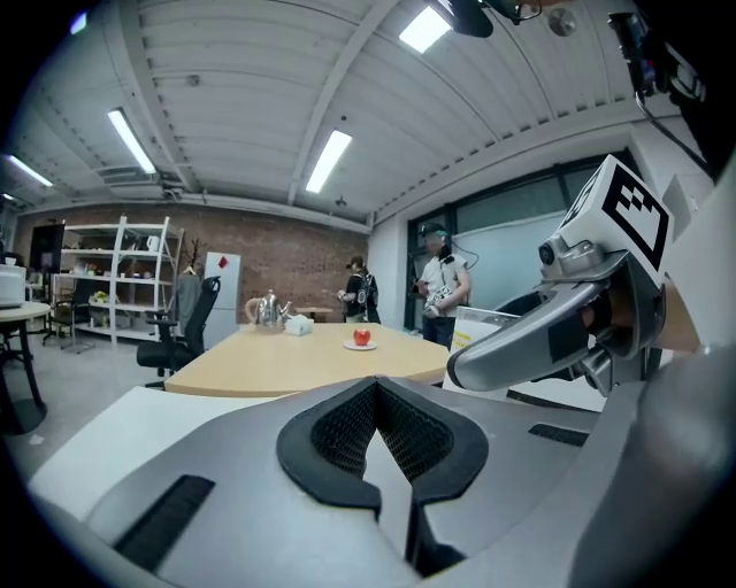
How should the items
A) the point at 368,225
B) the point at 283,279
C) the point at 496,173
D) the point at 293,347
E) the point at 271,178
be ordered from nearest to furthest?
the point at 293,347 < the point at 496,173 < the point at 271,178 < the point at 283,279 < the point at 368,225

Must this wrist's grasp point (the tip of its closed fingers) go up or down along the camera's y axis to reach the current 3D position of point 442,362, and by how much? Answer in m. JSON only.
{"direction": "down", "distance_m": 0.210}

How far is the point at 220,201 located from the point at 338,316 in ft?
10.444

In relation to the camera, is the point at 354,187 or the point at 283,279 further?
the point at 283,279

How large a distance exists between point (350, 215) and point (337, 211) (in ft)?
1.018

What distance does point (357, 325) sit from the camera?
134.4 cm

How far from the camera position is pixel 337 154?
5.209 ft

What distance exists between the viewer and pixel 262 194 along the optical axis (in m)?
2.785

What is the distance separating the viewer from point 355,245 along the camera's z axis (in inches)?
155.16

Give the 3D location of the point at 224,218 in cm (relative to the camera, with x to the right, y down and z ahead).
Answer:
(-277.0, -135.6, 253.4)

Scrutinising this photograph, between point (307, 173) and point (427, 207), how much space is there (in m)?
2.034

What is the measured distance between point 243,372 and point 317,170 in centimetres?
229.2

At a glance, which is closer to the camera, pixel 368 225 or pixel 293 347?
pixel 293 347

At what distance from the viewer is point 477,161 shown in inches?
66.06

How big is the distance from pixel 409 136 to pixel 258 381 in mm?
2497

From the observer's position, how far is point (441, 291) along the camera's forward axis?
144.9 centimetres

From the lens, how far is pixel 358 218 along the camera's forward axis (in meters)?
3.979

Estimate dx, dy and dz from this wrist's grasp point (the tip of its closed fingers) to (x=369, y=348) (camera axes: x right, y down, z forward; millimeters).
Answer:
(-22, 192, 610)

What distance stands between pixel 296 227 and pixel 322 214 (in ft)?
2.062

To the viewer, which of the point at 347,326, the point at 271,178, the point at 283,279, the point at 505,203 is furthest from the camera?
the point at 283,279

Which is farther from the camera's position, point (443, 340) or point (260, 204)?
point (260, 204)

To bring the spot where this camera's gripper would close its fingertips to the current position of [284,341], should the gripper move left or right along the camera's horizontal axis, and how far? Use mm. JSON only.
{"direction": "left", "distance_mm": 408}

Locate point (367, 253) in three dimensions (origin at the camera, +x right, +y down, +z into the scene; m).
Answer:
(-0.135, -0.904, 4.084)

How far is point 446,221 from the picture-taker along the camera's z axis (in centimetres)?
253.3

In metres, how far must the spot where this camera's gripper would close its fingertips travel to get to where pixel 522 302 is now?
0.136

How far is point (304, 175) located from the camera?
237.0 centimetres

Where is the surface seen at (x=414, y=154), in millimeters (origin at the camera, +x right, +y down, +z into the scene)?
(541, -1793, 1903)
